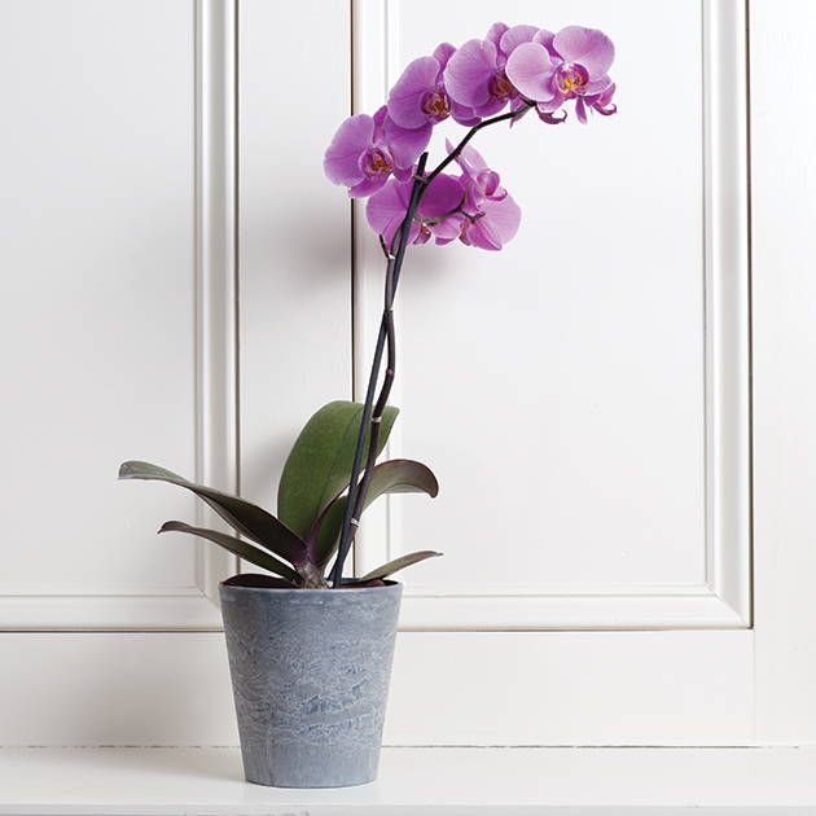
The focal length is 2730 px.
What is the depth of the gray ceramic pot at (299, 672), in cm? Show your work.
Edges: (310, 590), (310, 788)
Physical span ≈ 15.9 cm
Span in the image = 788 − 590 = 198 px
Distance from the camera = focal length × physical span ÷ span in the image = 2730 × 15.9 ÷ 198 = 219.2 cm
